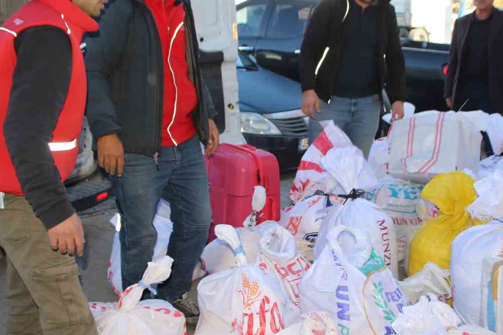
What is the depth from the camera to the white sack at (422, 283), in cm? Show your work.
Edge pixels: (399, 283), (450, 283)
Physical span parallel to the image plane ~ 25.9 cm
Span in the image = 450 - 399 = 51 px
Focal length ~ 630 px
Distance from the camera = focal length * physical span / span in the image = 630 * 25.9 / 51 = 319.9 cm
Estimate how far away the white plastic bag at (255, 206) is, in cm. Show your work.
Edge pixels: (262, 186), (250, 227)
Physical span parallel to the image plane ~ 23.5 cm
Span in the image = sqrt((262 - 250)**2 + (227 - 186)**2) = 43 px
Distance from the camera = focal length * physical span / span in the image = 630 * 23.5 / 43 = 344.3 cm
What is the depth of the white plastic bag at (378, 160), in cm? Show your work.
Edge pixels: (379, 138), (379, 179)
Physical span parallel to the image plane ~ 30.1 cm
Span in the image = 179 - 138 = 41 px
Distance from the camera = focal length * physical span / span in the image = 630 * 30.1 / 41 = 462.5 cm
